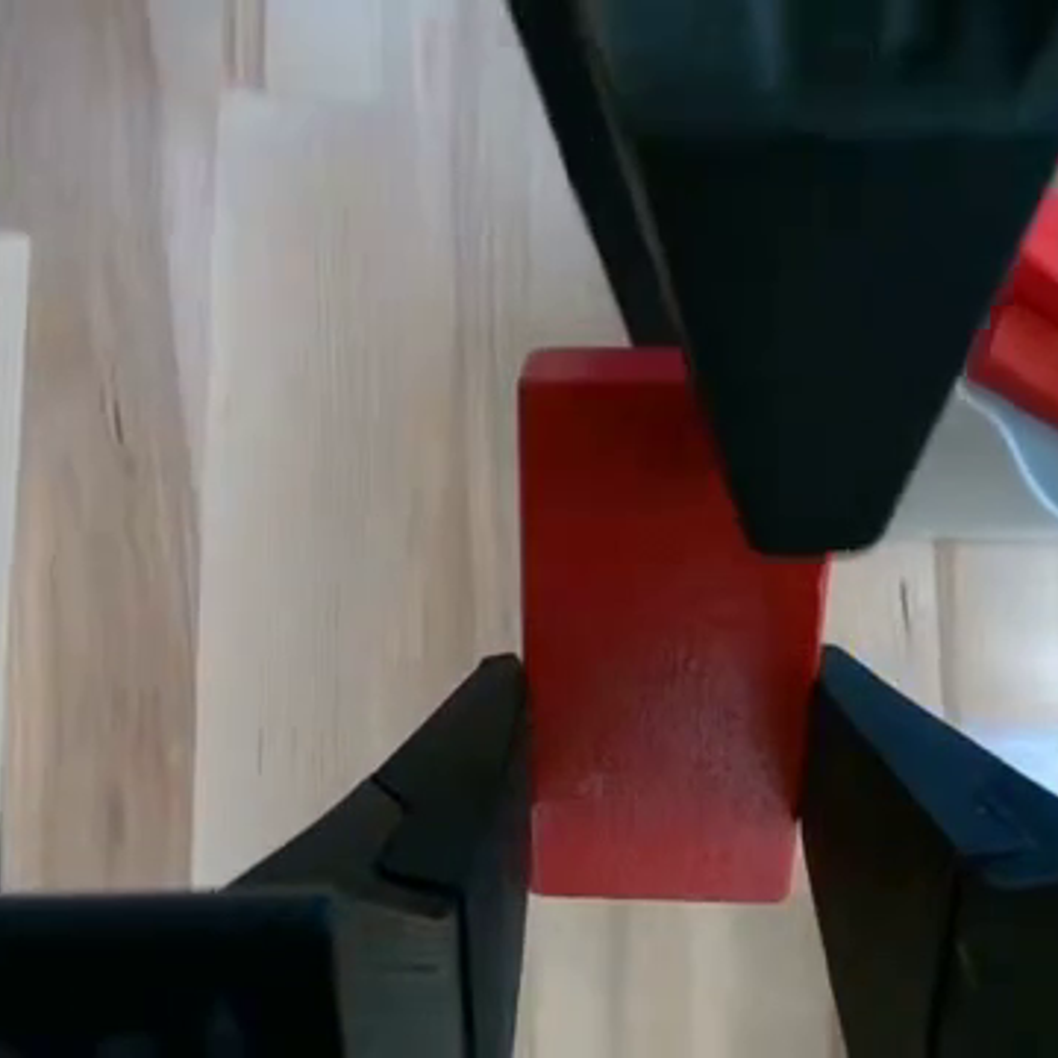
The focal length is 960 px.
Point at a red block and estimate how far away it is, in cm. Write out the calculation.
Location: (662, 633)
Edges: (525, 629), (822, 622)
Apparent span = √((822 - 525)² + (629 - 622)²) = 297 px
True span ≈ 2.9 cm
Distance = focal length × true span / apparent span = 960 × 2.9 / 297 = 9.4 cm
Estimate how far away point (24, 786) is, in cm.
22.7
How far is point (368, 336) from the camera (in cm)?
26.5
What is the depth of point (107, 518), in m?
0.240
